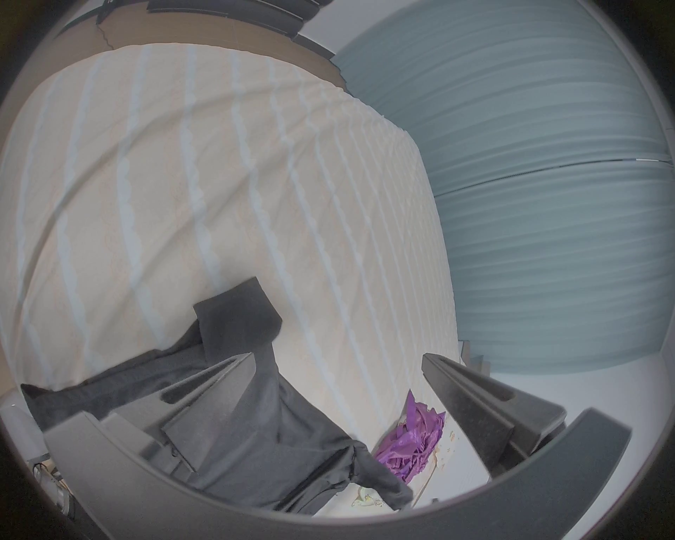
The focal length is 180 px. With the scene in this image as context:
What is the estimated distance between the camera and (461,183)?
40.36 inches

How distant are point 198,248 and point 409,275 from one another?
1.657 feet

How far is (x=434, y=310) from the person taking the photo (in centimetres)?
68.4

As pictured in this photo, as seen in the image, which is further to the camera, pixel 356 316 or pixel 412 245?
pixel 412 245

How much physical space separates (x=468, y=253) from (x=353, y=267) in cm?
126.9

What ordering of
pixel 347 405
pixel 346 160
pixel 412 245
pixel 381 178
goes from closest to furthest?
pixel 347 405
pixel 346 160
pixel 381 178
pixel 412 245

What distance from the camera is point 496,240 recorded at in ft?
3.317

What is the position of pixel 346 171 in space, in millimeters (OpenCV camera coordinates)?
(20, -202, 347)

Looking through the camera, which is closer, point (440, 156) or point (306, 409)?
point (306, 409)

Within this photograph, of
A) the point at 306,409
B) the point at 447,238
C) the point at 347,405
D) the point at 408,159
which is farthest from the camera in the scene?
the point at 447,238

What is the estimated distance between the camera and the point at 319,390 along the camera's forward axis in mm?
245

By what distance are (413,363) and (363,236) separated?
1.412 feet

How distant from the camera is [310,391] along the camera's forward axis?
9.22 inches

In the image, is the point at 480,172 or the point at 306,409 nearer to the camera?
the point at 306,409

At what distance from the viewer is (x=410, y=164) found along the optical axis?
697 millimetres

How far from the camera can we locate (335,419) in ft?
0.851

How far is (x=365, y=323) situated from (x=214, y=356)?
0.260m

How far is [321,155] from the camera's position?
29.9 centimetres

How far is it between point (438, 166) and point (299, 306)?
54.59 inches

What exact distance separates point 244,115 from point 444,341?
1099 millimetres

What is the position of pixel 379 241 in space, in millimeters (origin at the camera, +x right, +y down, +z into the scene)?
(98, -63, 407)

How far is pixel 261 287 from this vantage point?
204 millimetres

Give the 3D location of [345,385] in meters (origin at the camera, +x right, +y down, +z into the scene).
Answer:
(0.015, 0.202, 0.285)
